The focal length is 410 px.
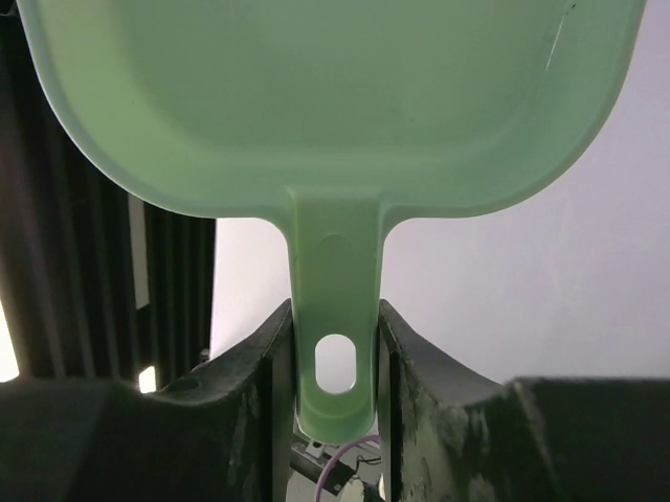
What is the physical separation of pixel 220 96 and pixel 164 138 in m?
0.021

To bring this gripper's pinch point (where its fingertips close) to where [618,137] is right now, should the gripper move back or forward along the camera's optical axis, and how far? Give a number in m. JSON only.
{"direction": "forward", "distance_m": 0.399}

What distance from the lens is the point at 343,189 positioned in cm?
11.3

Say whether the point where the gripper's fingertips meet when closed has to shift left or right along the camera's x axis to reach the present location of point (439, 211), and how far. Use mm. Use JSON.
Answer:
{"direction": "right", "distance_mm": 29}

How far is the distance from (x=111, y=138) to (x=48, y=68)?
0.063 ft

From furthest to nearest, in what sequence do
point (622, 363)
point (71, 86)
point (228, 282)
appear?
point (228, 282)
point (622, 363)
point (71, 86)

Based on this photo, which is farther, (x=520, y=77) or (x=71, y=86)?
(x=520, y=77)

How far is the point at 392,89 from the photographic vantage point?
123 millimetres

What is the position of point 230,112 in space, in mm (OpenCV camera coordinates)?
(-33, -43, 123)

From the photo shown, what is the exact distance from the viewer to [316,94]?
0.123m

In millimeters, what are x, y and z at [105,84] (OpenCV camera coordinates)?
(-62, -45, 108)

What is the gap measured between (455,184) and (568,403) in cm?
9.0

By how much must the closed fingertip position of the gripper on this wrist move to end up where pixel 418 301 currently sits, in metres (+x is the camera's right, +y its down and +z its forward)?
(0.151, 0.068, 0.627)

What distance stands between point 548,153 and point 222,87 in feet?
0.307

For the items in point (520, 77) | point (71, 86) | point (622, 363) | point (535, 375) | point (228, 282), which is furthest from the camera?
point (228, 282)

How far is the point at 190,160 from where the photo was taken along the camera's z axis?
120mm

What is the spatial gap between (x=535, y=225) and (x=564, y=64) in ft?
1.903

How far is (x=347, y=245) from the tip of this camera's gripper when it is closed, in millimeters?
41

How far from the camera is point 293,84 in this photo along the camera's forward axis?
0.401 ft

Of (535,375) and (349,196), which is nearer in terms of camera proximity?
(349,196)

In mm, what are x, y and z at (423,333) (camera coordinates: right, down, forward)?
(165, 152, 801)

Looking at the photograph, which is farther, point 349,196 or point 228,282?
point 228,282

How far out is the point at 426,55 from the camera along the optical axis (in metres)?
0.120

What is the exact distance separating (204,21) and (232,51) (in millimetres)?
11

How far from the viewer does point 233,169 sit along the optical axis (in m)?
0.121

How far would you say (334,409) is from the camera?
129 millimetres

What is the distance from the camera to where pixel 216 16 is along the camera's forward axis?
11.4 centimetres
